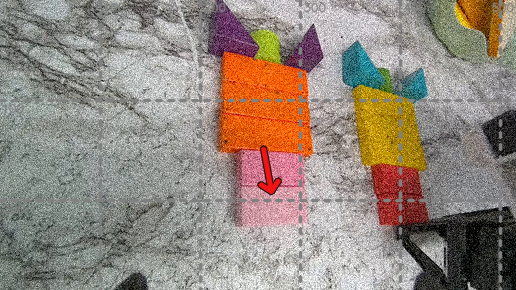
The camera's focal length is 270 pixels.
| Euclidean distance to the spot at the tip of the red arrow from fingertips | 5.1 inches |
